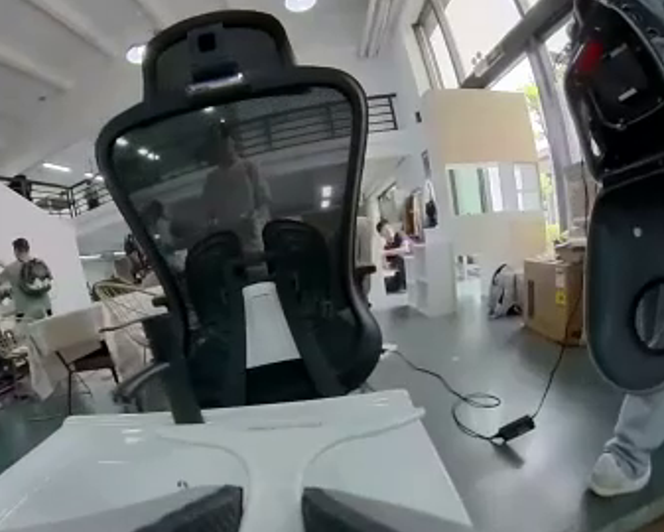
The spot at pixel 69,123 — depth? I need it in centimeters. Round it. 486 cm
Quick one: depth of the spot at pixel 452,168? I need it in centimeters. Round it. 265 cm
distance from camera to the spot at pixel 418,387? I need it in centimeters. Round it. 147 cm
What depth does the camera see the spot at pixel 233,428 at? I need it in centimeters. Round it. 32 cm
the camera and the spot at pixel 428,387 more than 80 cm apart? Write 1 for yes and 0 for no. 1
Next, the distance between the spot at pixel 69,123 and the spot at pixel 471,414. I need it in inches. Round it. 319 in
